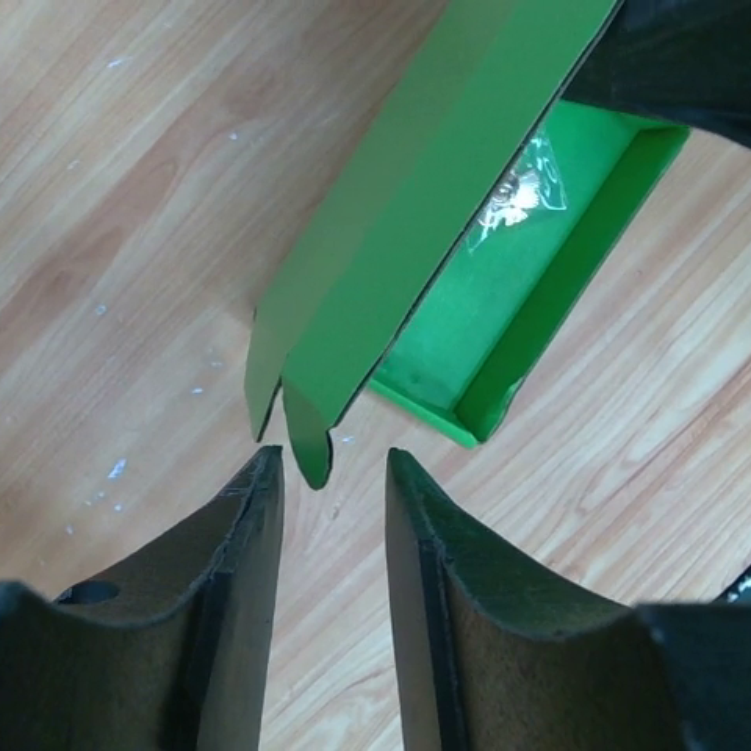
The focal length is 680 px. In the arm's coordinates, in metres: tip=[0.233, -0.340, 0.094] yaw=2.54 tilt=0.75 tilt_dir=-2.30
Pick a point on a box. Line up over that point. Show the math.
Box: pixel (352, 324)
Spot straight below the gripper: (303, 395)
Error right in the image ≈ -0.001 m
Error up in the image ≈ 0.032 m
Image right, in the arm's axes = (cos(yaw), sin(yaw)) = (cos(2.54), sin(2.54)) = (-0.824, 0.566)
Image up, in the arm's axes = (-sin(yaw), cos(yaw)) = (-0.566, -0.824)
Move = error right × image right + error up × image up = -0.001 × (-0.824, 0.566) + 0.032 × (-0.566, -0.824) = (-0.017, -0.027) m
Target = tip + move = (0.233, -0.340) + (-0.017, -0.027) = (0.216, -0.367) m
Length of the move = √((-0.017)² + (-0.027)²) = 0.032 m
Lined up already (within 0.02 m)? 0.032 ≥ 0.02, so no
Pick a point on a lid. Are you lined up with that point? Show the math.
Lid: pixel (504, 47)
Spot straight below the gripper: (303, 395)
Error right in the image ≈ 0.023 m
Error up in the image ≈ 0.078 m
Image right, in the arm's axes = (cos(yaw), sin(yaw)) = (cos(2.54), sin(2.54)) = (-0.824, 0.566)
Image up, in the arm's axes = (-sin(yaw), cos(yaw)) = (-0.566, -0.824)
Move = error right × image right + error up × image up = 0.023 × (-0.824, 0.566) + 0.078 × (-0.566, -0.824) = (-0.063, -0.051) m
Target = tip + move = (0.233, -0.340) + (-0.063, -0.051) = (0.170, -0.391) m
Length of the move = √((-0.063)² + (-0.051)²) = 0.081 m
Lined up (within 0.02 m)? 0.081 ≥ 0.02, so no
